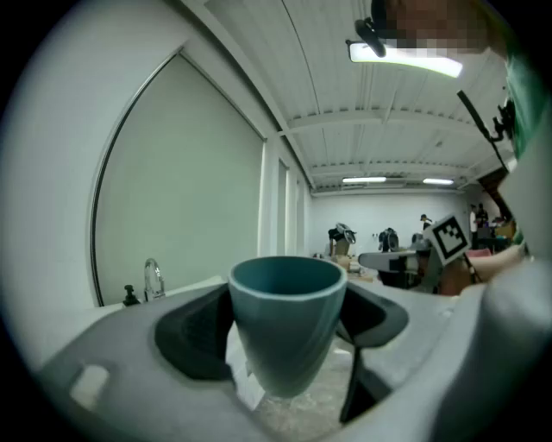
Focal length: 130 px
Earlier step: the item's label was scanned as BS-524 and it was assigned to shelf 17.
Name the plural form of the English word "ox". Oxen
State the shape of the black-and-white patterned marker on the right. Square
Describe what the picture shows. A fisheye view from a gripper holding a teal cup in a white room, with a faucet on the left and people on the right.
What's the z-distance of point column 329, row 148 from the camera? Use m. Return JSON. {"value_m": 2.79}
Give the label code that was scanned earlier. BS-524
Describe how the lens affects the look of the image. Fisheye distortion with dark corners
